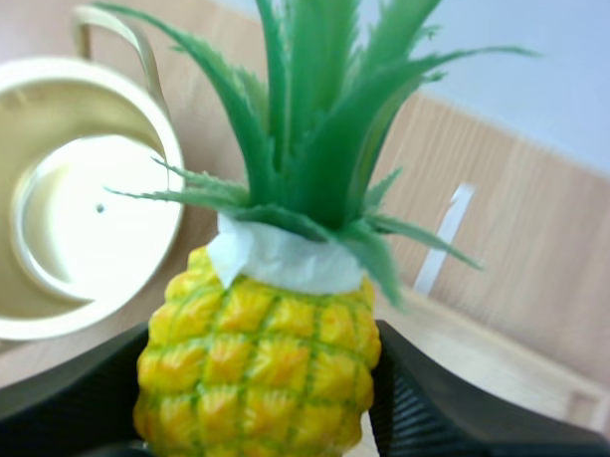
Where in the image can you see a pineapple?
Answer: x=259, y=365
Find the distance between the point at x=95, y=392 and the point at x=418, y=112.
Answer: 0.289m
